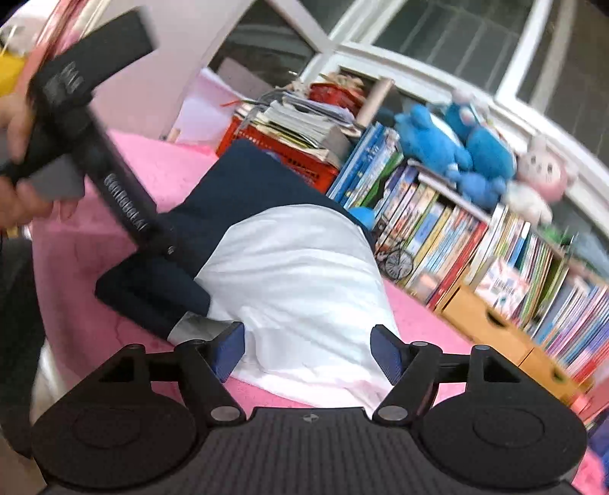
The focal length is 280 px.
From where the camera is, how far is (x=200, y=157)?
576mm

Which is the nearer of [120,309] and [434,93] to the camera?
[120,309]

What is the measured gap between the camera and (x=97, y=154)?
0.102 meters

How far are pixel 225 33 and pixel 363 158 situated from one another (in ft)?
1.551

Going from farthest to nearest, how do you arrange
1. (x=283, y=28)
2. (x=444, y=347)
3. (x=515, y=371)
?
(x=283, y=28) → (x=444, y=347) → (x=515, y=371)

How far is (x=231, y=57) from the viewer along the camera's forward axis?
58.9 cm

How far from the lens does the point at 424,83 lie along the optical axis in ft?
2.330

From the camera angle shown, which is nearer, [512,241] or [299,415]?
[299,415]

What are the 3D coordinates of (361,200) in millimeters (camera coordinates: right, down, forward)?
(114, -139, 622)

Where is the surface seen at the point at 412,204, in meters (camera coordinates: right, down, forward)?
(0.227, -0.131, 0.603)

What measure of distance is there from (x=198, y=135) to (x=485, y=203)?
0.737 meters

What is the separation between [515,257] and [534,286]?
3.37 inches

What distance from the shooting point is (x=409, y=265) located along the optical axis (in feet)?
1.982

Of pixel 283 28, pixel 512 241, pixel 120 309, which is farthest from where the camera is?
pixel 283 28

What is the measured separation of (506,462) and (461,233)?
0.613 meters

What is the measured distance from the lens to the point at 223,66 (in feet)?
1.933

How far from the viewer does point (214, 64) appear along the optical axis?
1.861 feet

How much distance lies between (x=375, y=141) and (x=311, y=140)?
14.8 centimetres

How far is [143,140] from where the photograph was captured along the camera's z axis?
443 millimetres

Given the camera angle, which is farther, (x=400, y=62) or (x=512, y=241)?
(x=400, y=62)

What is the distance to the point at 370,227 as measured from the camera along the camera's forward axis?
59.8cm

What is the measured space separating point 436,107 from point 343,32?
49.3 cm

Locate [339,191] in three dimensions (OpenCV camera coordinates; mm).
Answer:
(65, -162, 630)
